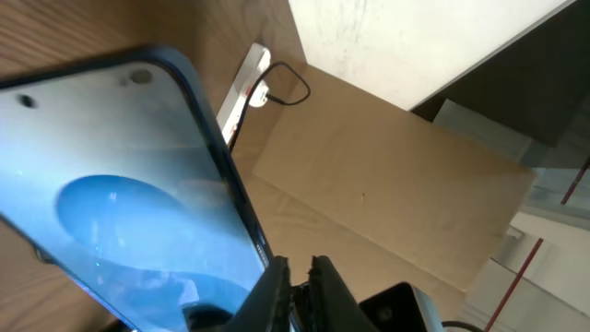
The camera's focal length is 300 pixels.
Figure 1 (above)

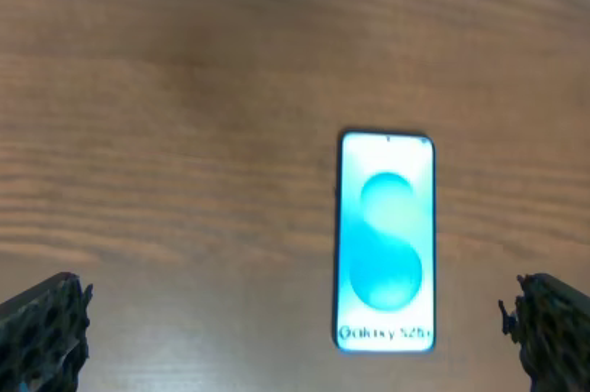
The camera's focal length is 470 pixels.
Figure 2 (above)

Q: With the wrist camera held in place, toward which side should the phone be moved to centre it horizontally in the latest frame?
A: left
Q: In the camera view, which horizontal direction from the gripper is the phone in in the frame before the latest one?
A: left
